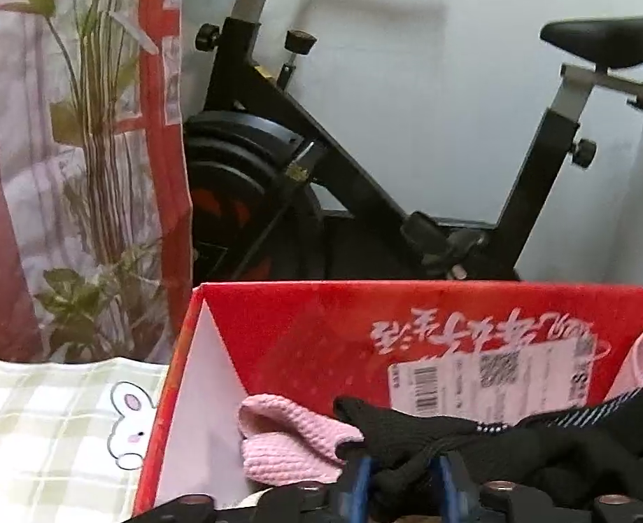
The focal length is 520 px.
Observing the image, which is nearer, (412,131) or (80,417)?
(80,417)

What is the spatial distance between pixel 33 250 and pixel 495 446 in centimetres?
59.1

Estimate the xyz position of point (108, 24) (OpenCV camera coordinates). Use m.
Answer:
(-0.295, -0.325, 0.615)

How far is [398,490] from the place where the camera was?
0.143m

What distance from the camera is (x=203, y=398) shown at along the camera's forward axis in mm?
225

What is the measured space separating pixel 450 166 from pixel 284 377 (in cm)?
96.4

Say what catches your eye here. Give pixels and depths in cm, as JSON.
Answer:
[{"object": "open red box", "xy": [286, 314], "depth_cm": 27.1}]

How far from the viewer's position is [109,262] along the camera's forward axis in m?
0.723

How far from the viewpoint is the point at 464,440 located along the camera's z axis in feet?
0.507

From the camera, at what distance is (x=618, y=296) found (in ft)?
0.894

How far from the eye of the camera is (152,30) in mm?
715

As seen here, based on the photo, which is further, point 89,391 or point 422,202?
point 422,202

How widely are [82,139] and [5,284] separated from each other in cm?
21.1

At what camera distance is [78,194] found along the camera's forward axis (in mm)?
640

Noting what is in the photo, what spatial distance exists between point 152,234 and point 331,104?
0.548m

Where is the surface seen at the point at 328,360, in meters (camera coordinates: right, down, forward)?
(0.003, 0.054, 0.284)

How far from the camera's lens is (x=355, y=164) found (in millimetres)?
945

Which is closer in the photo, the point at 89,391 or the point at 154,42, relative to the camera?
the point at 89,391
